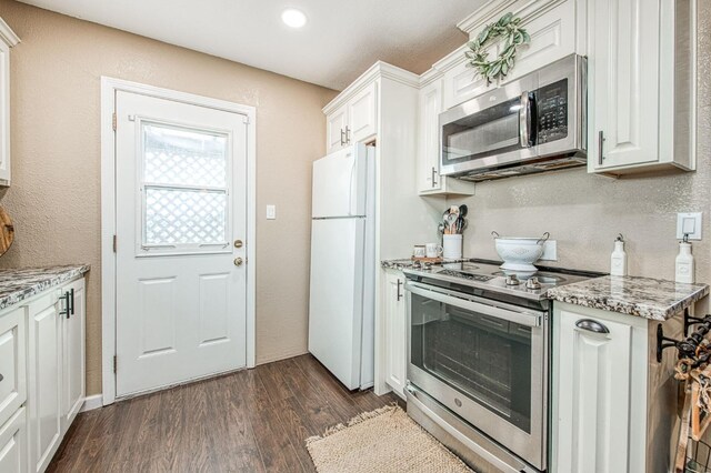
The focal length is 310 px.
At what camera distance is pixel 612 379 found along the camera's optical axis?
102cm

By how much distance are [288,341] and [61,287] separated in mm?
1563

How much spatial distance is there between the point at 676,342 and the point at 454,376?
2.85 ft

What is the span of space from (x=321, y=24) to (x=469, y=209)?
1.57 meters

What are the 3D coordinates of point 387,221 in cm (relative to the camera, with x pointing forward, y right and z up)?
(212, 22, 10)

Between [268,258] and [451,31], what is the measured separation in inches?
83.0

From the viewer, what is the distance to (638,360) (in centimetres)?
97

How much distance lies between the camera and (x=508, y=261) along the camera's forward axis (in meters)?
1.72

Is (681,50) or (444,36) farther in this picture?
(444,36)

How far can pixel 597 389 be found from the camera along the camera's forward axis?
41.4 inches

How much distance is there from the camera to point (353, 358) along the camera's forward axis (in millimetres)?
2105

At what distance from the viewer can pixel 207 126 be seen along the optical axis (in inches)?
90.4

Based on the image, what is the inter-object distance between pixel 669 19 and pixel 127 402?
132 inches

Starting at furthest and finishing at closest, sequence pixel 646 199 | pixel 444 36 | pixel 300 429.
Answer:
1. pixel 444 36
2. pixel 300 429
3. pixel 646 199

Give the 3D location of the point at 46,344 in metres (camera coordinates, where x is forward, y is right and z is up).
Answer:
(1.38, -1.38, -0.48)

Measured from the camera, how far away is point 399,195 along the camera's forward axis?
7.14 feet

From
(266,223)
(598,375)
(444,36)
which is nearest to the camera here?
(598,375)

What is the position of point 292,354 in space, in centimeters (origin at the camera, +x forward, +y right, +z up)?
(269, -54, -102)

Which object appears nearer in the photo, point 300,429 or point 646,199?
point 646,199

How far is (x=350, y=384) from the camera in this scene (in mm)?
2102

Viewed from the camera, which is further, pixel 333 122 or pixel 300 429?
pixel 333 122

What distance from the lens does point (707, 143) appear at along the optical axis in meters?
1.23

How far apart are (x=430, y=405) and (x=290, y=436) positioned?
2.57ft
